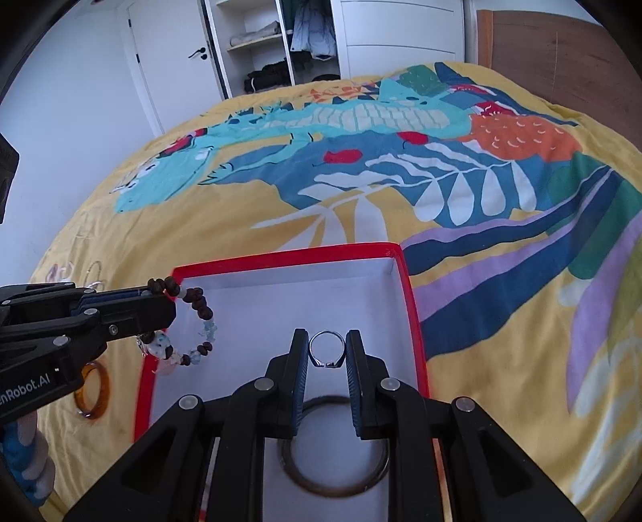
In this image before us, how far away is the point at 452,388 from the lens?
141 millimetres

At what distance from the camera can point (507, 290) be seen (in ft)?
0.562

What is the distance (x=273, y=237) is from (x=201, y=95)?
2.038m

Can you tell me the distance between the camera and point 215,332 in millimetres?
198

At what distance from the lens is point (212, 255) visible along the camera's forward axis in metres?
0.259

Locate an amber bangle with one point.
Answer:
[93, 392]

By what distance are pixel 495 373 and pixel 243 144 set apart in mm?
562

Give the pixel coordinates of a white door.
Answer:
[169, 60]

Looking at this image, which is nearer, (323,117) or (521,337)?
(521,337)

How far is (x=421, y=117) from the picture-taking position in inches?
17.53

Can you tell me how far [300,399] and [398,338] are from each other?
0.357ft

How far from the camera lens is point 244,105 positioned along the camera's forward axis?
75.0cm

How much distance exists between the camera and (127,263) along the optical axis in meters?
0.284

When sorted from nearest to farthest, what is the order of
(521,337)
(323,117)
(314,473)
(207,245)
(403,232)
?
(314,473)
(521,337)
(403,232)
(207,245)
(323,117)

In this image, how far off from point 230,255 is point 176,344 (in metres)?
0.109

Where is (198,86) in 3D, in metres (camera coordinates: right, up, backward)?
(-1.014, 1.481, -1.334)

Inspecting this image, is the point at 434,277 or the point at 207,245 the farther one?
the point at 207,245

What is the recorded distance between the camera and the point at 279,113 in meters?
0.586

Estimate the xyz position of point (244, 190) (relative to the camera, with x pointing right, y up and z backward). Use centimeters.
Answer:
(-11.8, 11.9, -32.8)

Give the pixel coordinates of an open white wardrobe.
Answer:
(281,44)
